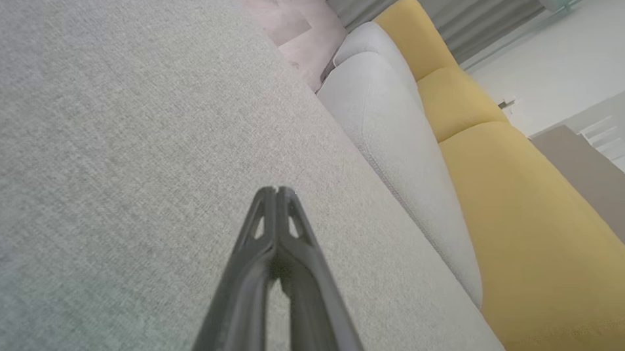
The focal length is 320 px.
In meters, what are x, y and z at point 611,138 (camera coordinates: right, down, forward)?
(1.526, -0.190, 1.757)

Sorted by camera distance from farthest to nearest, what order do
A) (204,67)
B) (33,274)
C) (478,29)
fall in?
(478,29)
(204,67)
(33,274)

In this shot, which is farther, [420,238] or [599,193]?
[599,193]

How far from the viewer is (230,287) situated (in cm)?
6.6

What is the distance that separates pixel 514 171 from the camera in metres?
1.23

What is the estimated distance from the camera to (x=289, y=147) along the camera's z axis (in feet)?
0.87

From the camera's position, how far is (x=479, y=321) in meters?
0.48

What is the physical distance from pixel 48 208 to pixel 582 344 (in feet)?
3.23

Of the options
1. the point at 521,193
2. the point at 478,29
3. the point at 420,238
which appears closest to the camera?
the point at 420,238

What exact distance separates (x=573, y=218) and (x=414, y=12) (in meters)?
2.19

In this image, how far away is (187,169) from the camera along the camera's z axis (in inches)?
6.56

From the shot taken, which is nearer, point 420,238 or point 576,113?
point 420,238

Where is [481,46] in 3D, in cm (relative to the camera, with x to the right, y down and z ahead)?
(171.3, -132.5, 343.5)

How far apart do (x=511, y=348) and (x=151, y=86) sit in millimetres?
946

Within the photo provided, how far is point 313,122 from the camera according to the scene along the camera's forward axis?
0.34 metres

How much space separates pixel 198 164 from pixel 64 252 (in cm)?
8.1

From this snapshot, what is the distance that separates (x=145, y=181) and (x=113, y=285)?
0.160 ft

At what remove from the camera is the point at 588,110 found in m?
1.76

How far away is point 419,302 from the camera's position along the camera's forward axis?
32.3 centimetres

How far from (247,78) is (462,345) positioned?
35.5cm

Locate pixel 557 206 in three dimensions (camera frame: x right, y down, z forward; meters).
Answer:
(0.716, 0.091, 1.007)

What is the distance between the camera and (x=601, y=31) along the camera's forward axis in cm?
229.0
